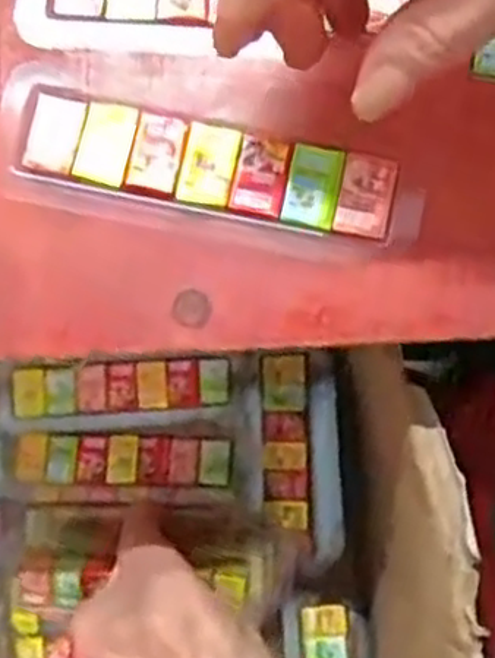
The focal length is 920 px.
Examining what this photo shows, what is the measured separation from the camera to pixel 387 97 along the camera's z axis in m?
0.229

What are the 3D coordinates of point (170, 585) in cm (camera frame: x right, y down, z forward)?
(-3.5, 11.7, 43.8)

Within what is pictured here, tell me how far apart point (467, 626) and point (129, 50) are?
23.9cm

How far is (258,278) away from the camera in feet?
0.962

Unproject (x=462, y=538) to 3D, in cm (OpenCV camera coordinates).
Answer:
(7.9, 7.7, 34.9)

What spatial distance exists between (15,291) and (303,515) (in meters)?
0.315

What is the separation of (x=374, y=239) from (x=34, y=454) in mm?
310

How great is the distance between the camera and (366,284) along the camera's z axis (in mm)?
292

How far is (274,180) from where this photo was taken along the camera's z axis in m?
0.288

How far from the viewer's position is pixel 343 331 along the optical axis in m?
0.292

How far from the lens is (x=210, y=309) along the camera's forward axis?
0.968ft

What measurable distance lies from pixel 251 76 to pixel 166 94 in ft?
0.092

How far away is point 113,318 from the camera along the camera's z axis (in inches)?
11.63

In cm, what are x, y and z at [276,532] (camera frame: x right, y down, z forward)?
(1.7, 12.0, 56.0)

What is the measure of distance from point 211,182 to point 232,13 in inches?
2.87

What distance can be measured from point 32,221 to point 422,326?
0.419ft

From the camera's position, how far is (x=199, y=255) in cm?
29.4

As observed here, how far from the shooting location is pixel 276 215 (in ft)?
0.946
